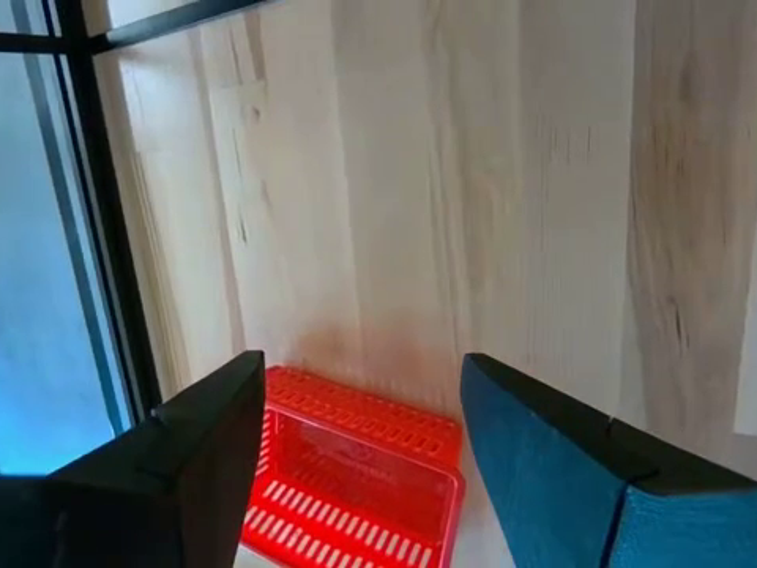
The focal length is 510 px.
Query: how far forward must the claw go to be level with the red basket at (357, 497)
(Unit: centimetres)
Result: Approximately 17.4 centimeters.
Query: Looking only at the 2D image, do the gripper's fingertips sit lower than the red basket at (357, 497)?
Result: No.
